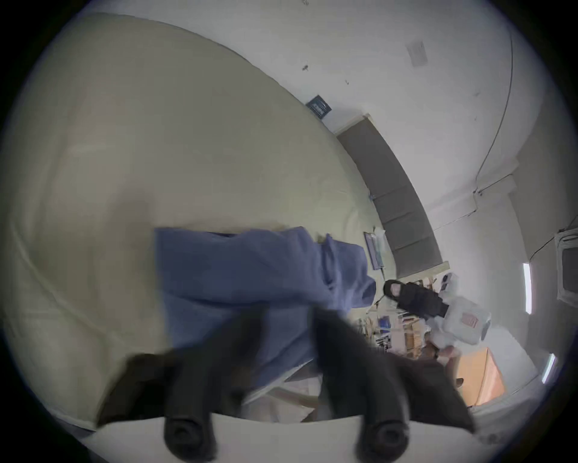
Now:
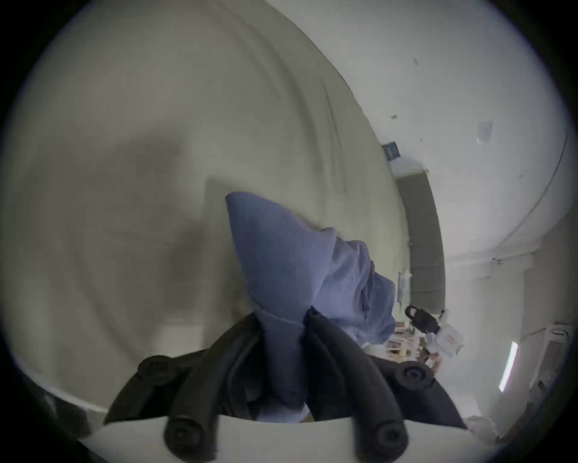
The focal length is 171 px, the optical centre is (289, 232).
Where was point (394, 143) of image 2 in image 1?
[318, 97]
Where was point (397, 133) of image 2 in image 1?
[317, 85]
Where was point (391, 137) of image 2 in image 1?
[312, 92]
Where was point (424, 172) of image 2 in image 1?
[365, 118]
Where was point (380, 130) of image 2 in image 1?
[296, 88]
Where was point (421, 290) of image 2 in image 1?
[404, 246]
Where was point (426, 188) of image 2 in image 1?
[371, 133]
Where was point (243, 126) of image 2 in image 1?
out of view
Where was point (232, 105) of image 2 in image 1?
out of view
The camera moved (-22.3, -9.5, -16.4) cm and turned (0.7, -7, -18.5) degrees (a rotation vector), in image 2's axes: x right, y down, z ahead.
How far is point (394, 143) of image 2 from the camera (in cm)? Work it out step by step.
Match in image 1: (318, 97)
Lens distortion: too large to triangulate
Depth by eye ≈ 103.6 cm
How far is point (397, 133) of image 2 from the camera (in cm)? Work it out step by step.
Match in image 1: (317, 85)
Lens distortion: too large to triangulate
Depth by eye ≈ 94.9 cm
